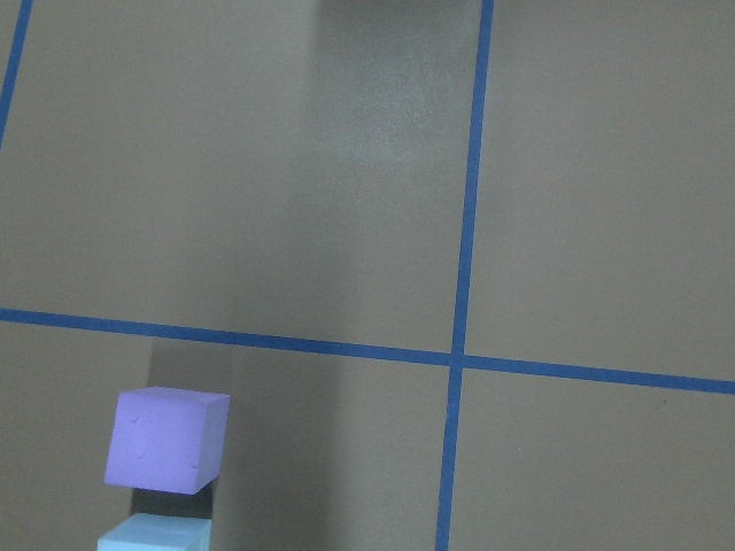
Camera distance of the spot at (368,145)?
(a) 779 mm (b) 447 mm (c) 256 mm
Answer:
(b) 447 mm
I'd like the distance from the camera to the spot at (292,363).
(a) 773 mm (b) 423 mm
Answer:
(b) 423 mm
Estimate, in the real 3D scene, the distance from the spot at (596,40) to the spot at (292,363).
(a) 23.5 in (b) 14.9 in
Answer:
(b) 14.9 in
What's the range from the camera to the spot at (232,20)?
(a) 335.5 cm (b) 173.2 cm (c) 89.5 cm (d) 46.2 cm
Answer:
(d) 46.2 cm
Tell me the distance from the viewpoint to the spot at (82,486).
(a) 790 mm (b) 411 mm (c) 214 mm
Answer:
(b) 411 mm
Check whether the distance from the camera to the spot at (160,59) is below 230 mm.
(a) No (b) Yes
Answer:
(a) No
